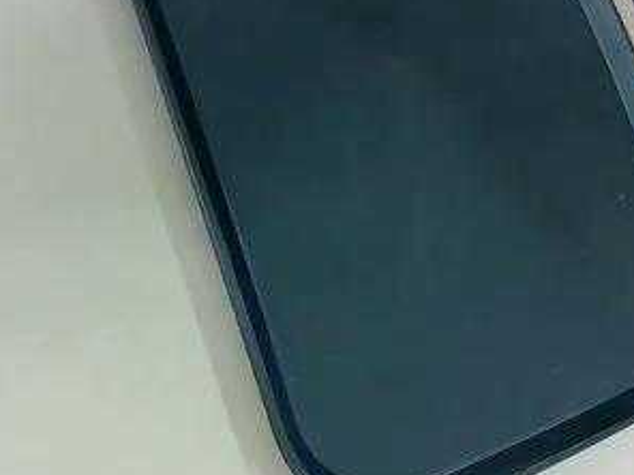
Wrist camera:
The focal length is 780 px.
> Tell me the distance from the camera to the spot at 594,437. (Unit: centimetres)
35.5
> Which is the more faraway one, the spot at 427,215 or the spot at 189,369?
spot at 427,215
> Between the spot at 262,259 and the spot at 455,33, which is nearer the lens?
spot at 262,259
